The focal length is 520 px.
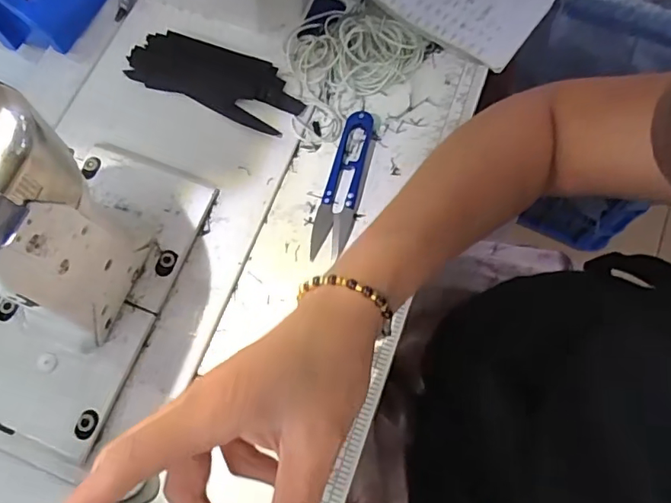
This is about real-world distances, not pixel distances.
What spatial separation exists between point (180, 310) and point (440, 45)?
0.286 metres

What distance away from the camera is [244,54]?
0.412 meters

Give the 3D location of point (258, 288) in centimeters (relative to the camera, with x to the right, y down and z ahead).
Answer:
(-5.5, 2.6, 36.4)

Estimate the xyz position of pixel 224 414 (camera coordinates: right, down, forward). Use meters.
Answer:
(-0.043, 0.062, 0.201)

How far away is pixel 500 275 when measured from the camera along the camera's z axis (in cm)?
53.5

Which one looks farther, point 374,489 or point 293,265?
point 374,489

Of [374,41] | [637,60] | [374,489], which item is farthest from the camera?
[637,60]

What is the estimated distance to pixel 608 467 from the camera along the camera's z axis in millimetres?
259

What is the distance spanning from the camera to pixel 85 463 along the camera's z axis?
0.318 meters

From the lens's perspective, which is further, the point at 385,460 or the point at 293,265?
the point at 385,460

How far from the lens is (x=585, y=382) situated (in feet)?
0.992

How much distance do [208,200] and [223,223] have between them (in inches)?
0.78

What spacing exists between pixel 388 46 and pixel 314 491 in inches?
13.08

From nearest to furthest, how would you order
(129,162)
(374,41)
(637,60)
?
1. (129,162)
2. (374,41)
3. (637,60)

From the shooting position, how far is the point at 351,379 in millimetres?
225

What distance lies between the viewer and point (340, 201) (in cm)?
37.9

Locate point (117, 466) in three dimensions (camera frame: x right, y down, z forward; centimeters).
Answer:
(-7.9, 7.8, 18.7)

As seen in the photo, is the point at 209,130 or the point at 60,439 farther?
the point at 209,130

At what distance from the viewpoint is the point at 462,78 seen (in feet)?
1.339

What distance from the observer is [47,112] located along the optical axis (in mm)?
404

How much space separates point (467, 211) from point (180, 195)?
0.196 meters

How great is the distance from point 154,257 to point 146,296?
0.089 ft
